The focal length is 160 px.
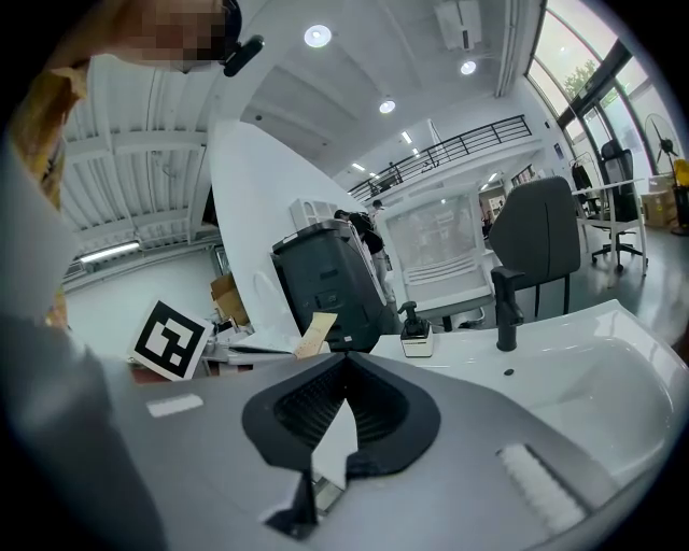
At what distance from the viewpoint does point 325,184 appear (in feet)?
11.074

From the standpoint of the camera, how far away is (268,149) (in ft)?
7.467

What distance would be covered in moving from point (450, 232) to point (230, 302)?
2.217m

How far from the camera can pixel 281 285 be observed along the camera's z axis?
118.4 centimetres

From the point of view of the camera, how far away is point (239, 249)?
0.961 meters

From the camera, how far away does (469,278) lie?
61.9 cm

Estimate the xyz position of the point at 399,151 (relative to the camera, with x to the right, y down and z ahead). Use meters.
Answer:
(1.932, -4.357, 4.838)

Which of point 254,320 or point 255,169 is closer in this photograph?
point 254,320

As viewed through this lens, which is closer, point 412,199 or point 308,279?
point 412,199

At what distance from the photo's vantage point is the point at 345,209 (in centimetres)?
363.7

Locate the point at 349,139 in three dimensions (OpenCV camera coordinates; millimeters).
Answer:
(119, -4612, 4660)

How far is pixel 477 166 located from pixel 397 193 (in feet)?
8.587

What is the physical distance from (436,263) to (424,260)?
5.4cm

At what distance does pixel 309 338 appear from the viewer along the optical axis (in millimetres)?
240

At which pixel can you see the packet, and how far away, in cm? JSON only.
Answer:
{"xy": [315, 334], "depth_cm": 24.7}

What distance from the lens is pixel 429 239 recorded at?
2.072ft

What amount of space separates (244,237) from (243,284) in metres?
0.329

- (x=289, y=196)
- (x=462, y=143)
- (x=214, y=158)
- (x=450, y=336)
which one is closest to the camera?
(x=450, y=336)
